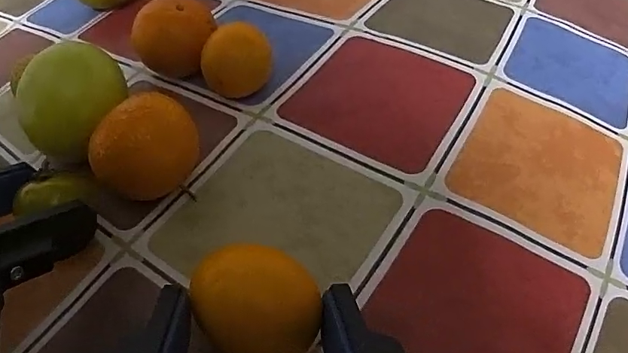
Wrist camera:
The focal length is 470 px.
Is the orange fruit at x=145, y=145 narrow enough for a parallel gripper with a 5 centimetres stroke? Answer: yes
how far and which way, in camera directions (left/right, up/down, forward/back), is the large green apple at x=70, y=84 from the orange fruit at x=145, y=145? Answer: left: 3.4 centimetres; up: 2.4 centimetres; forward: 1.3 centimetres
